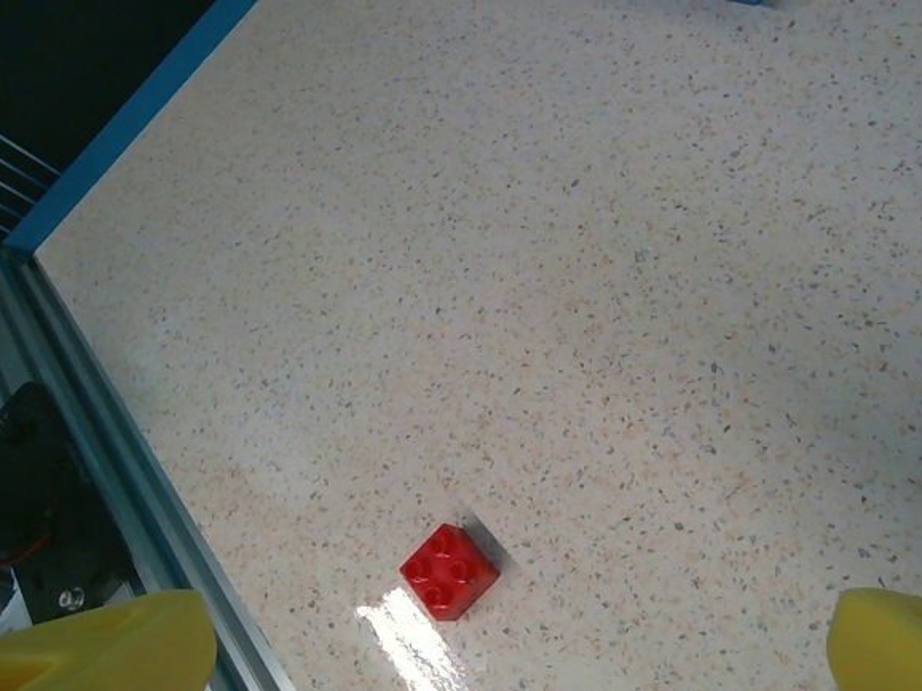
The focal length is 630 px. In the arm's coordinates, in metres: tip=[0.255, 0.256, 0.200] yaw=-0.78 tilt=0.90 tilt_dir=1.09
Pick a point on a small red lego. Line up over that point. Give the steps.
Small red lego: at (449, 573)
Where the gripper would land: (677, 636)
Error right in the image ≈ -0.095 m
Error up in the image ≈ 0.027 m
Image right, in the arm's axes = (cos(yaw), sin(yaw)) = (cos(-0.78), sin(-0.78)) = (0.711, -0.703)
Image up, in the arm's axes = (-sin(yaw), cos(yaw)) = (0.703, 0.711)
Move = error right × image right + error up × image up = -0.095 × (0.711, -0.703) + 0.027 × (0.703, 0.711) = (-0.049, 0.086) m
Target = tip + move = (0.255, 0.256) + (-0.049, 0.086) = (0.206, 0.342) m
Length of the move = √((-0.049)² + 0.086²) = 0.099 m
Already lined up (within 0.02 m)? 0.099 ≥ 0.02, so no
